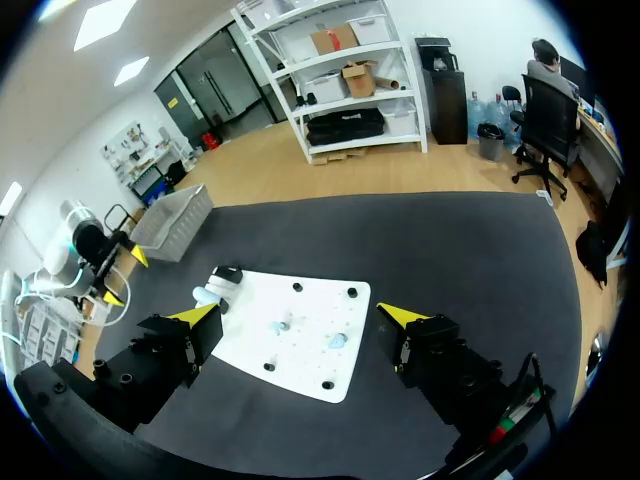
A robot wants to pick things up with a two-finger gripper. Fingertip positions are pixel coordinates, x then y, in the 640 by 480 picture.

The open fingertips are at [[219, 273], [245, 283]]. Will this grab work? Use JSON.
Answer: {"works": true}

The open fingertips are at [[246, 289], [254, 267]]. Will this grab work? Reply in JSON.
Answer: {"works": false, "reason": "slips"}

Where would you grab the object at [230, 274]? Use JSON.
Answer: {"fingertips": [[224, 292], [240, 262]]}

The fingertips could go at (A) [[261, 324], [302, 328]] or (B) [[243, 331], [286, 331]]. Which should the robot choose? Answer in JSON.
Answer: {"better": "A", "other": "slips"}

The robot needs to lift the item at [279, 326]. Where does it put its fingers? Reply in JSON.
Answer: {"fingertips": [[259, 322], [304, 331]]}

